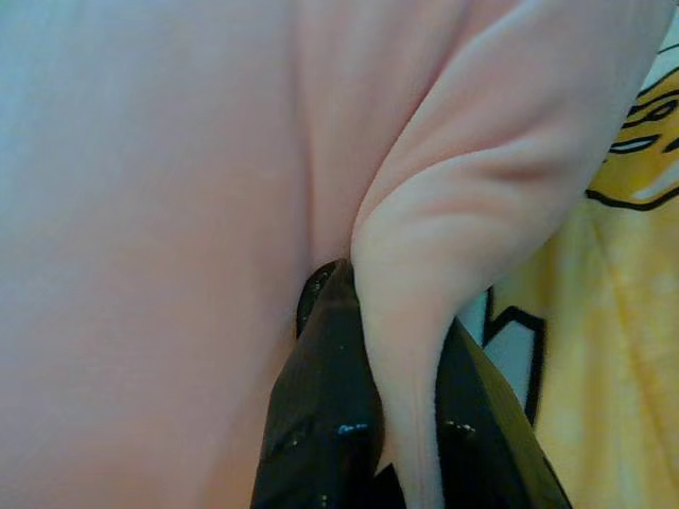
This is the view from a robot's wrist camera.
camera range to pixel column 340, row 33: 0.099 m
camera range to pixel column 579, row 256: 0.183 m
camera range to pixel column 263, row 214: 0.101 m
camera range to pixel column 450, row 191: 0.077 m
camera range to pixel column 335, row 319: 0.068 m
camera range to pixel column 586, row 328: 0.168 m
